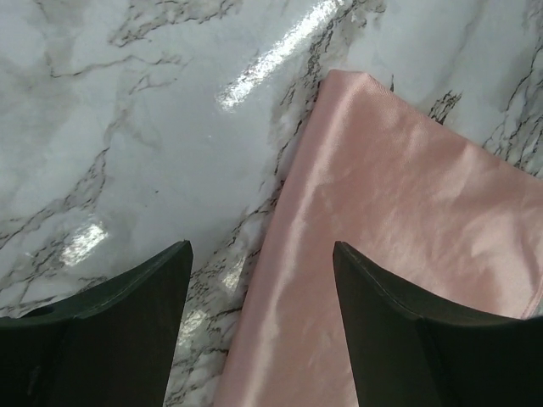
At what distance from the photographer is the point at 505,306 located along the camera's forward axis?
10.75 inches

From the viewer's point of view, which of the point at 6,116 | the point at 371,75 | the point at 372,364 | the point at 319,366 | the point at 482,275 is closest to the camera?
the point at 372,364

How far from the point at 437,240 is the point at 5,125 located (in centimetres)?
26.9

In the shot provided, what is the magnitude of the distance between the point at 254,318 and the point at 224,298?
22mm

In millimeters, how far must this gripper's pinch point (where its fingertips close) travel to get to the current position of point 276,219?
49

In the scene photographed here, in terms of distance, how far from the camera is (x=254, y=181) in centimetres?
19.5

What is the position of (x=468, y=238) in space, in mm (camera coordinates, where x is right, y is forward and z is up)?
(148, 251, -24)

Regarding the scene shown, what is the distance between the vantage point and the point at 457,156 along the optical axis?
0.733 ft

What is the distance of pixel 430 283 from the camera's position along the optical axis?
0.802 feet

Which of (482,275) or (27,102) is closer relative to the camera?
(27,102)

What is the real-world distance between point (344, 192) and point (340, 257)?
0.242 feet

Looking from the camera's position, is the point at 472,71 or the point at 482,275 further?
the point at 482,275

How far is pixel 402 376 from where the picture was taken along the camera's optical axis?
7.0 centimetres

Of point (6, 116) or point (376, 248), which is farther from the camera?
point (376, 248)

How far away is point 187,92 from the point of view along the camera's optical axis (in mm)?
176

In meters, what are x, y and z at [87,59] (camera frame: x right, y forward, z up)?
(-0.090, 0.160, 0.072)

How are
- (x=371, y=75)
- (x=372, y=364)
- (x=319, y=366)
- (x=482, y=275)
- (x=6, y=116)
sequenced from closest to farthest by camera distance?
1. (x=372, y=364)
2. (x=6, y=116)
3. (x=371, y=75)
4. (x=319, y=366)
5. (x=482, y=275)

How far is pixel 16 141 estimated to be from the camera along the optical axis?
15.6cm

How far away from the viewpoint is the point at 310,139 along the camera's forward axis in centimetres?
18.8

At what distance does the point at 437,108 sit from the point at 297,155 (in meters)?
0.112

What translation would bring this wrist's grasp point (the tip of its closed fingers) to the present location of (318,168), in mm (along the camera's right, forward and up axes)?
(31, 34, 40)

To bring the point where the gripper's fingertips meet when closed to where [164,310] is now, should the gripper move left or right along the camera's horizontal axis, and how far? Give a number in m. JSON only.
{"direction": "left", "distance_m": 0.031}

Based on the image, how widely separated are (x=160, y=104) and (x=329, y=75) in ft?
0.312

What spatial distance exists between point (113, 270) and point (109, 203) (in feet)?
0.120

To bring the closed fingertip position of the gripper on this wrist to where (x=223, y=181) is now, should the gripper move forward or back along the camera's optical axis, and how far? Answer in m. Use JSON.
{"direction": "forward", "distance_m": 0.040}

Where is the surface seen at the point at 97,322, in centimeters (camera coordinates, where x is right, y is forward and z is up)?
(-3.9, 7.3, -2.5)

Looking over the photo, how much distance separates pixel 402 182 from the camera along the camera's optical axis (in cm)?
22.1
